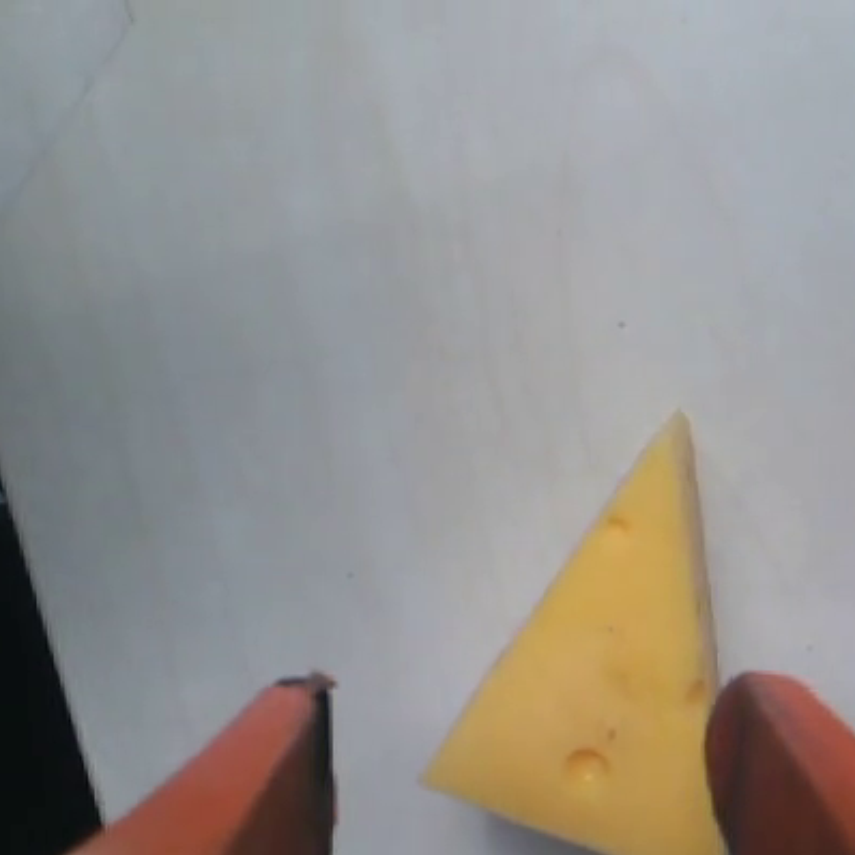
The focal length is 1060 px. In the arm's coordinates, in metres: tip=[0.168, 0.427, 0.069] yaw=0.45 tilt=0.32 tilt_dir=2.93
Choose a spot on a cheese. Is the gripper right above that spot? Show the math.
Cheese: pixel (609, 669)
Going straight down, the gripper lands at: (601, 635)
Gap right in the image ≈ 0.002 m
Gap up in the image ≈ -0.005 m
Image right, in the arm's axes = (cos(yaw), sin(yaw)) = (cos(0.45), sin(0.45)) = (0.900, 0.435)
Image up, in the arm's axes = (-sin(yaw), cos(yaw)) = (-0.435, 0.900)
Move = gap right * image right + gap up * image up = 0.002 * (0.900, 0.435) + (-0.005) * (-0.435, 0.900) = (0.004, -0.004) m
Target = tip + move = (0.168, 0.427) + (0.004, -0.004) = (0.172, 0.423) m
Length of the move = sqrt(0.004^2 + (-0.004)^2) = 0.006 m
Lined up (within 0.02 m)? 0.006 < 0.02, so yes
